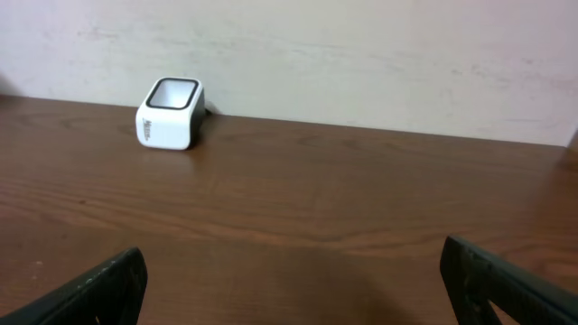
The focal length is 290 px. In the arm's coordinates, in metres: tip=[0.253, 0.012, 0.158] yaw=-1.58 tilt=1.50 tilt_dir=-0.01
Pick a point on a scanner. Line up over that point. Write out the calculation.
Scanner: pixel (170, 114)
Spot straight below the gripper: below the image
Error right in the image ≈ -0.177 m
Error up in the image ≈ 0.366 m
Image right, in the arm's axes = (cos(yaw), sin(yaw)) = (cos(-1.58), sin(-1.58)) = (-0.009, -1.000)
Image up, in the arm's axes = (-sin(yaw), cos(yaw)) = (1.000, -0.009)
Move = error right · image right + error up · image up = -0.177 · (-0.009, -1.000) + 0.366 · (1.000, -0.009) = (0.368, 0.174) m
New position = tip + move = (0.253, 0.012) + (0.368, 0.174) = (0.621, 0.186) m
Distance to move = √(0.368² + 0.174²) = 0.407 m
Already lined up (within 0.02 m)? 0.407 ≥ 0.02, so no
